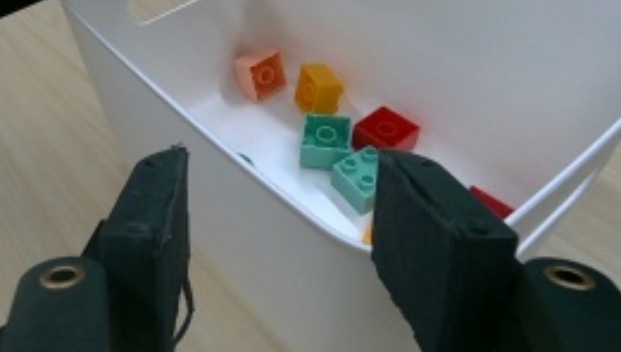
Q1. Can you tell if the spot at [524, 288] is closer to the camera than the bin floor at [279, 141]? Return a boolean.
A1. true

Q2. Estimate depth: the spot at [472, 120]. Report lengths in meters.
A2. 0.326 m

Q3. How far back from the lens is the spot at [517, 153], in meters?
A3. 0.311 m

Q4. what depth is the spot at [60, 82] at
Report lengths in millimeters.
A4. 417 mm

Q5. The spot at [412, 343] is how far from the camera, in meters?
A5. 0.215 m

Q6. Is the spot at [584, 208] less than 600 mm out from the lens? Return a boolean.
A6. true

